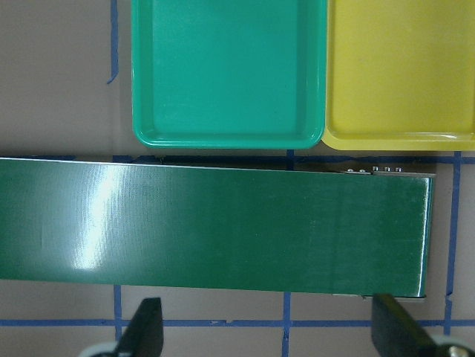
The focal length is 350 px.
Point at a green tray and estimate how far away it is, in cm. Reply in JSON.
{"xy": [228, 74], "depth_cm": 46.9}
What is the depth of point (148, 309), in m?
0.133
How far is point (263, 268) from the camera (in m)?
0.422
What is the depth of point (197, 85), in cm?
47.1
